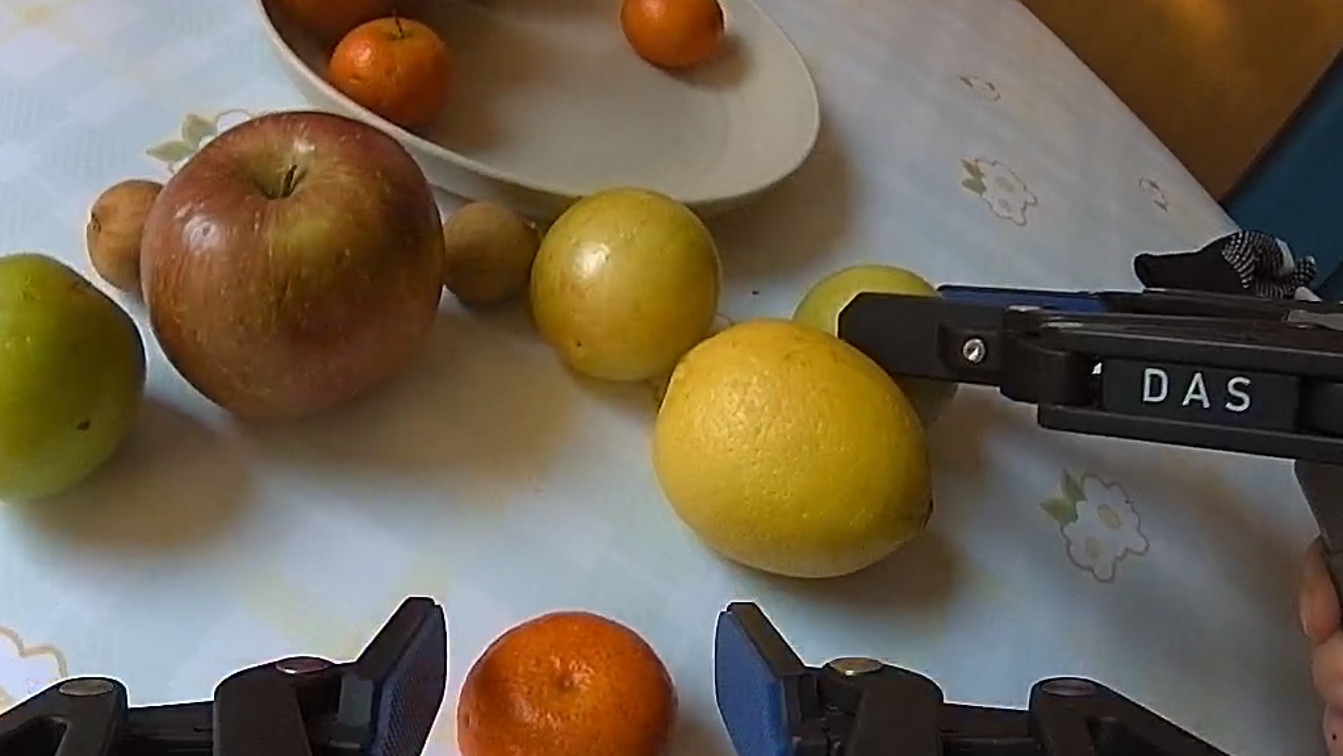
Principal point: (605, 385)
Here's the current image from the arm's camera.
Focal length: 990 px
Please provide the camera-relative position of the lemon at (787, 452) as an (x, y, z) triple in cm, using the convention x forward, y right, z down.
[19.4, 4.3, 1.2]
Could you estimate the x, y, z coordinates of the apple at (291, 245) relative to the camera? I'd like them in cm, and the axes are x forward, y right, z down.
[17.3, -5.1, -2.6]
